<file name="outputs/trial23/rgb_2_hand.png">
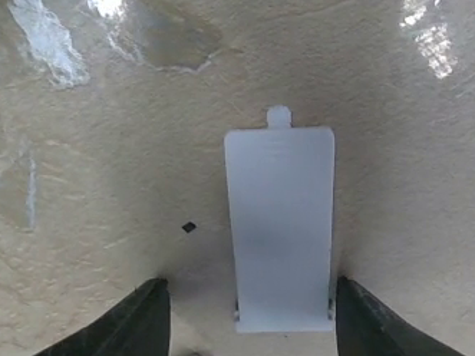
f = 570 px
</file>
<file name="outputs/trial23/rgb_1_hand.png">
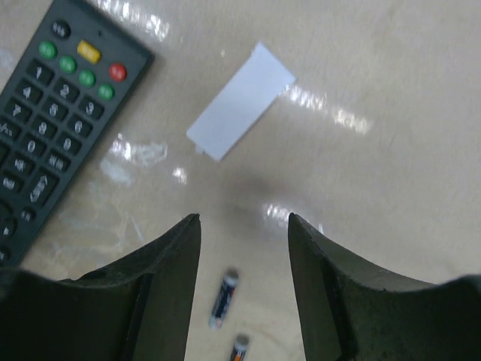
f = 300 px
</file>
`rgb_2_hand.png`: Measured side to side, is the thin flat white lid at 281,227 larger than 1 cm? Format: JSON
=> {"answer": true}
